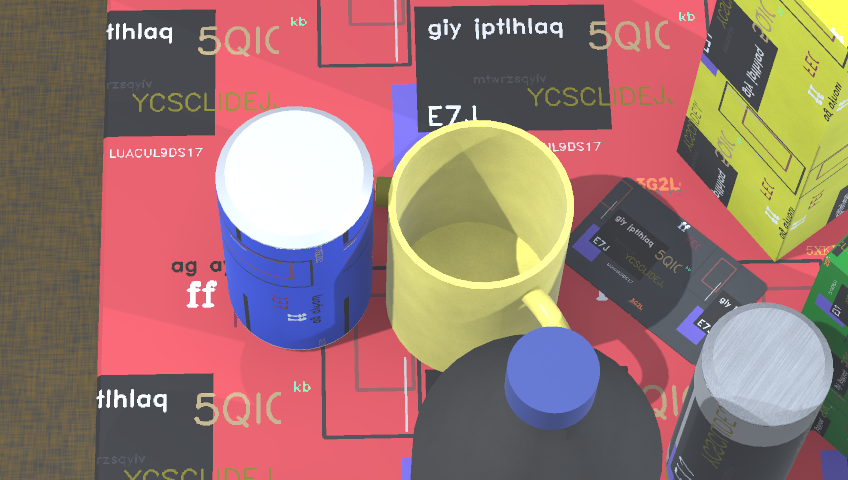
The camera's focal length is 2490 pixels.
**between the card at pixel column 659, row 268 and the can at pixel column 751, row 396 which is further from camera**
card

**In this picture, how far from the camera is the spot at column 645, row 196 in cm? Digits only.**
117.1

**checking depth order, the spot at column 48, row 81 or the mug at pixel column 475, row 232 nearer the camera?**
mug at pixel column 475, row 232

**Camera-to-spot at column 267, row 288 range in cm? Digits only.**
107.2

